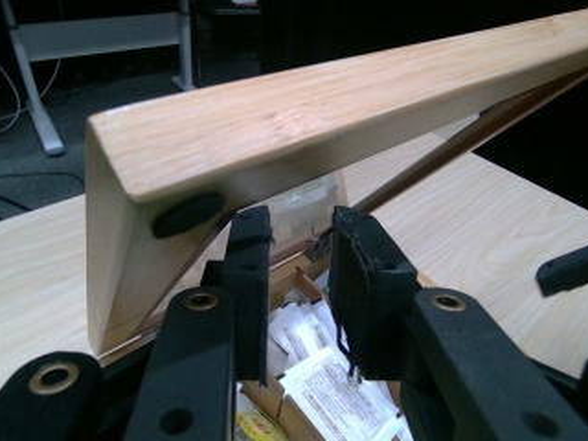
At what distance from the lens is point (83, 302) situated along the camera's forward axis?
1.116ft

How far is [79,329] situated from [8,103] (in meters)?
2.020

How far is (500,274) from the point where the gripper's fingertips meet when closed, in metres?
0.400

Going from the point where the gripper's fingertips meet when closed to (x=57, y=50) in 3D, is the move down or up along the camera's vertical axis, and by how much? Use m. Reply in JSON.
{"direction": "up", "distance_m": 0.769}

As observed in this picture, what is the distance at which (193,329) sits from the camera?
0.063 m

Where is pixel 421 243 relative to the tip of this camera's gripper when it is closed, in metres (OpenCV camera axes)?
(0.142, 0.019, 0.350)

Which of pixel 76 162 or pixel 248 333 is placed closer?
pixel 248 333

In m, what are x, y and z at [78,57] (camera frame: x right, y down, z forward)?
(-1.179, -0.889, 2.090)

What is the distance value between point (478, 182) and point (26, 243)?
57.4 centimetres

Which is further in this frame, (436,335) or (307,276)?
(307,276)

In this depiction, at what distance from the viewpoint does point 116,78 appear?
2.255 metres

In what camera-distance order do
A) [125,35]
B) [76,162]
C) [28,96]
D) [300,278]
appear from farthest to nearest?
[125,35] → [28,96] → [76,162] → [300,278]

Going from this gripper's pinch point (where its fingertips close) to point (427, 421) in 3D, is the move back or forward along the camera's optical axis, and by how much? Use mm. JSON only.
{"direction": "back", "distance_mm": 45}

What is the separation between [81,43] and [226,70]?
0.969 metres

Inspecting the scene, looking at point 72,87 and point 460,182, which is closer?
point 460,182

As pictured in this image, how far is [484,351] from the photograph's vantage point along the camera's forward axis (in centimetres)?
6.1

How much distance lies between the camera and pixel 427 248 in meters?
0.458

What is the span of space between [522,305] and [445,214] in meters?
0.143

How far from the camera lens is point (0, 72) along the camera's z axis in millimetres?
1715

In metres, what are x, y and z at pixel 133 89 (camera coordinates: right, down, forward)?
(-0.900, -0.735, 2.167)

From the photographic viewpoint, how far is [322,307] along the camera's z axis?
0.944ft

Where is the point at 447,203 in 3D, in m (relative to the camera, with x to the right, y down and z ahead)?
(0.199, -0.023, 0.534)

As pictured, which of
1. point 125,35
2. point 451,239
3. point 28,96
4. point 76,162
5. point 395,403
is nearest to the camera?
point 395,403

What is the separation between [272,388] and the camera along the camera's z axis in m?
0.238

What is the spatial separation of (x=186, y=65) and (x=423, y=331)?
227.3cm

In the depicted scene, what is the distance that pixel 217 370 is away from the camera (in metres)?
0.056

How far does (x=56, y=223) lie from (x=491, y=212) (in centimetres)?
52.5
